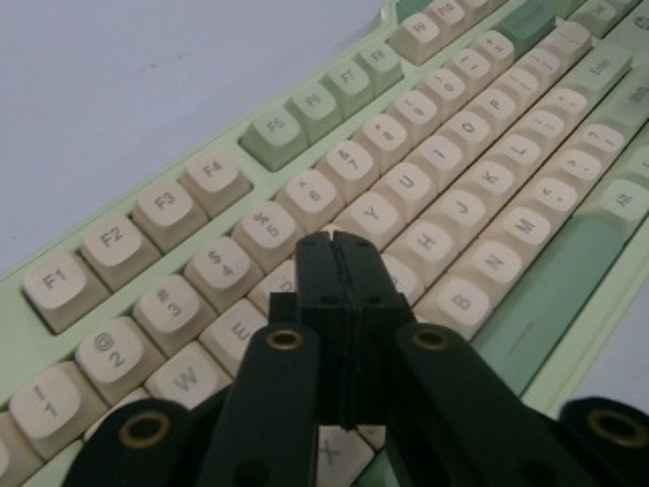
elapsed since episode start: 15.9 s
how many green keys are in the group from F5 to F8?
There are four green keys in that group.
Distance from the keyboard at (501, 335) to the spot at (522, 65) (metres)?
0.124 m
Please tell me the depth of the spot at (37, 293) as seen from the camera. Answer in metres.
0.113 m
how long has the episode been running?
It's been running for 15.9 s.
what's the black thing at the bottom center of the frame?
It's the robot's gripper, with its jaws closed together.
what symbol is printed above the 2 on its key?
There's an @ symbol printed above the 2.
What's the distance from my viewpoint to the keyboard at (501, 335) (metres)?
0.129 m
